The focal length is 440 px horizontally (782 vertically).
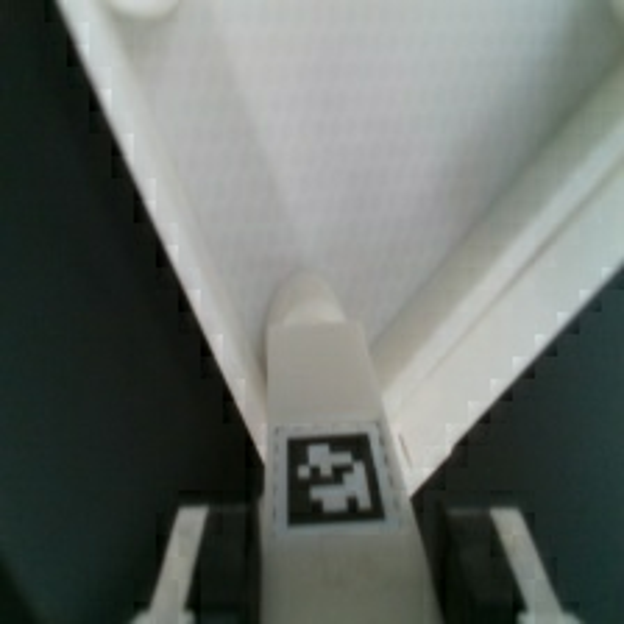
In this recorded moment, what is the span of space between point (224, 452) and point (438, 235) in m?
0.105

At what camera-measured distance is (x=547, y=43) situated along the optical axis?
17.8 centimetres

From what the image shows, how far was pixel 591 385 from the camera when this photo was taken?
0.211 metres

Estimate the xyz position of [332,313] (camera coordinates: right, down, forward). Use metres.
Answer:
(0.006, 0.001, 0.170)

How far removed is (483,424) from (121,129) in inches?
6.52

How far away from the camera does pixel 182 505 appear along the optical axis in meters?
0.189

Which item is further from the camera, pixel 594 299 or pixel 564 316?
pixel 594 299

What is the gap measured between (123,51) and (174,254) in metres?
0.046

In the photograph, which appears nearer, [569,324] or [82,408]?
[82,408]

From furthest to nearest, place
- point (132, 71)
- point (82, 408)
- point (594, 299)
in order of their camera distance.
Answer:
point (594, 299) → point (82, 408) → point (132, 71)

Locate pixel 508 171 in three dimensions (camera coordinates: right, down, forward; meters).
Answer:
(0.080, -0.032, 0.185)

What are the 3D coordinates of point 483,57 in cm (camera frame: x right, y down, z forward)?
(6.6, -5.6, 17.5)

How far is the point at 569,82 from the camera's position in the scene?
18.2 cm

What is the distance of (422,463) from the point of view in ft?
0.564

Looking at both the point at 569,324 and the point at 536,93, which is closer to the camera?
the point at 536,93

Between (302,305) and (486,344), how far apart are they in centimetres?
7.1

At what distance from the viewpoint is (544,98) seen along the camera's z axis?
18.2 centimetres

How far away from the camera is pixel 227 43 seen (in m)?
0.160

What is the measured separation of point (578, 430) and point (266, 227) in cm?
16.1

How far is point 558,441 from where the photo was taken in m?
0.213

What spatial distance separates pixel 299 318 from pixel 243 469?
5.2cm

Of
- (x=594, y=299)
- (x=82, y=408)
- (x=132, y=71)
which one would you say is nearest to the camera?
(x=132, y=71)

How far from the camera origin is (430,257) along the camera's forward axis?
18.6 centimetres
